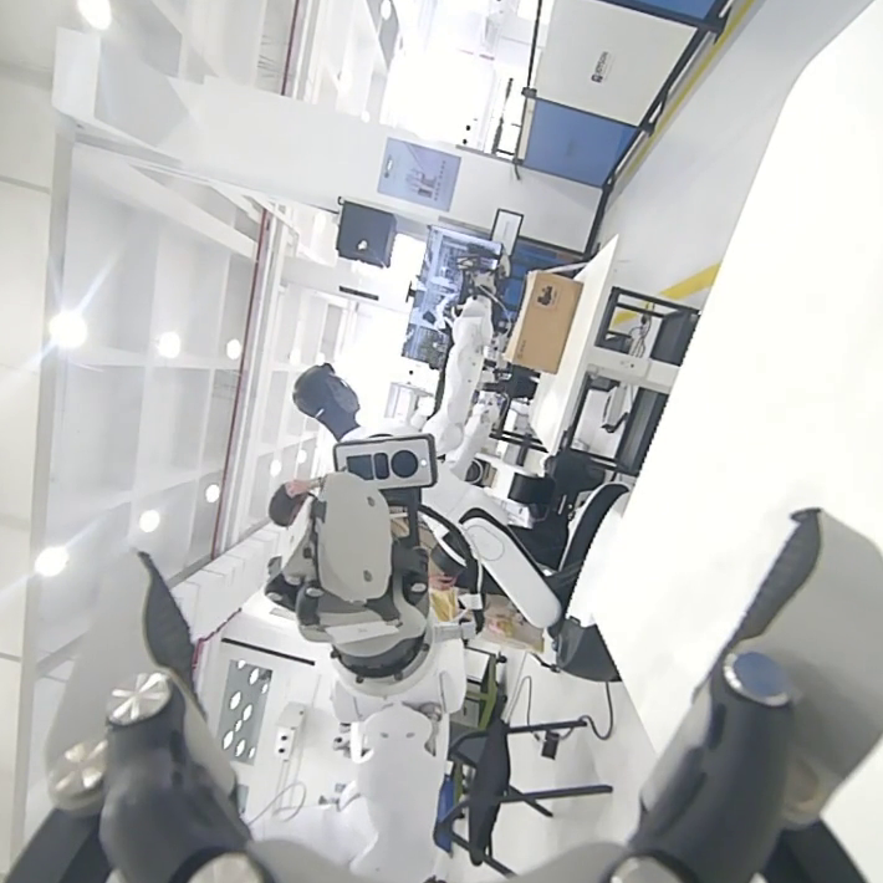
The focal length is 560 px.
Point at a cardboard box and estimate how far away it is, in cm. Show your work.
Position in the image: (550, 304)
Edges: (534, 369), (556, 274)
Size in pixels = √((556 - 534)² + (369 - 274)²) = 98 px
Real size ≈ 29.9 cm
Depth = focal length × real size / size in pixels = 560 × 29.9 / 98 = 170.9 cm
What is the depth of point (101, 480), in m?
4.188
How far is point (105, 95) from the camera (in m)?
3.025
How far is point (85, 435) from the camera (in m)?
3.937
